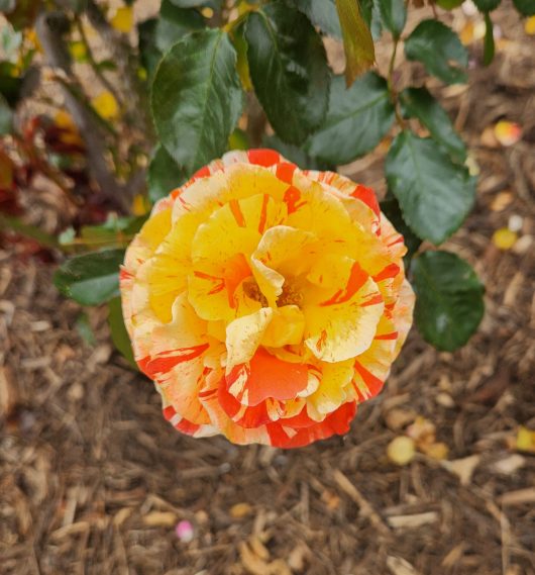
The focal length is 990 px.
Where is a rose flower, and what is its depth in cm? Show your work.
Position in the image: (265, 301)
Opposite edges: (249, 443), (280, 156)
Size in the image = √((280 − 249)² + (443 − 156)²) = 289 px
Actual size ≈ 9.8 cm
Depth = focal length × actual size ÷ size in the image = 990 × 9.8 ÷ 289 = 33.6 cm
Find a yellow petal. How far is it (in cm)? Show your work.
Position in the image: (245, 337)
Opposite edges: (231, 392), (264, 307)
Size in the image = √((264 − 231)² + (392 − 307)²) = 91 px
Actual size ≈ 3.0 cm
Depth = focal length × actual size ÷ size in the image = 990 × 3.0 ÷ 91 = 32.6 cm
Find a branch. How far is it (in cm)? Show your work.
Position in the image: (80, 109)
Opposite edges: (41, 14), (126, 212)
Size in the image = √((126 − 41)² + (212 − 14)²) = 215 px
Actual size ≈ 11.2 cm
Depth = focal length × actual size ÷ size in the image = 990 × 11.2 ÷ 215 = 51.6 cm
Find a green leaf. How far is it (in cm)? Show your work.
Position in the image: (197, 98)
Opposite edges: (188, 173), (205, 30)
Size in the image = √((205 − 188)² + (173 − 30)²) = 144 px
Actual size ≈ 5.1 cm
Depth = focal length × actual size ÷ size in the image = 990 × 5.1 ÷ 144 = 35.1 cm
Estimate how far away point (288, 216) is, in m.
0.333
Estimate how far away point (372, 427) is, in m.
0.560
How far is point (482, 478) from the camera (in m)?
0.541
